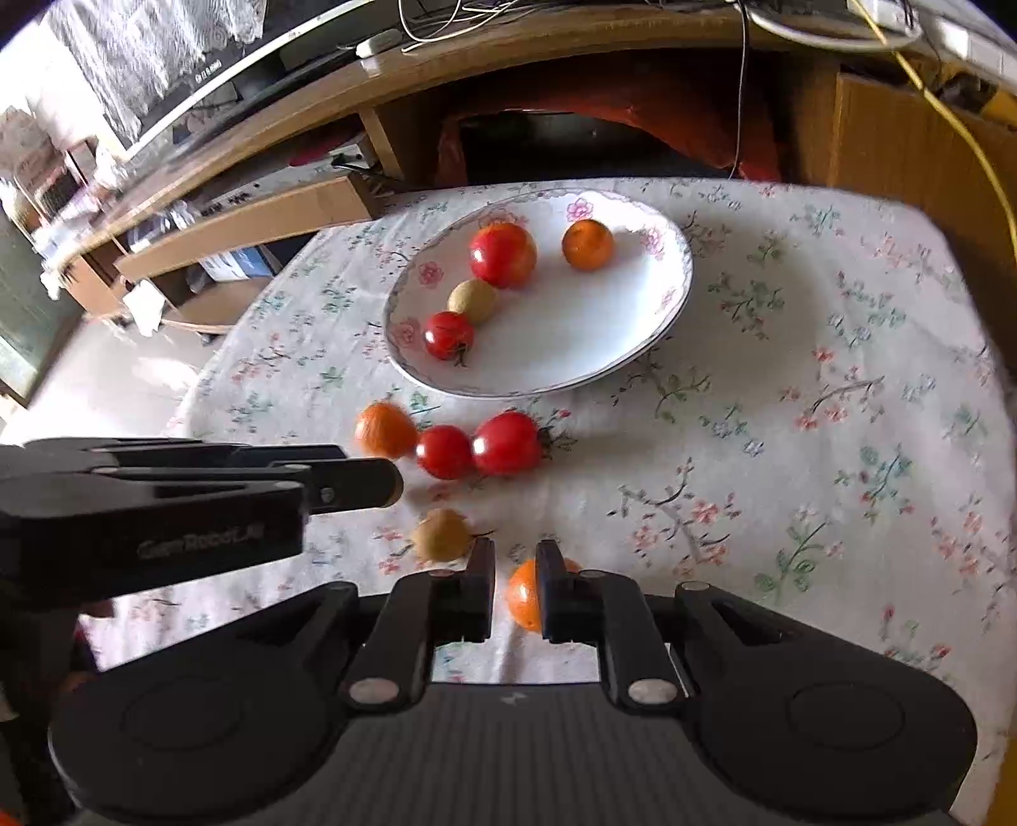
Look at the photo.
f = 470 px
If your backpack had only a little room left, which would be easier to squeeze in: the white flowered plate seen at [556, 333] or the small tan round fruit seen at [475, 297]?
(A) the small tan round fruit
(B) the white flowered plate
(A)
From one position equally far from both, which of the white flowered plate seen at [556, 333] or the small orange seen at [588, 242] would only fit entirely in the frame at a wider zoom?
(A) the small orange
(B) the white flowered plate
(B)
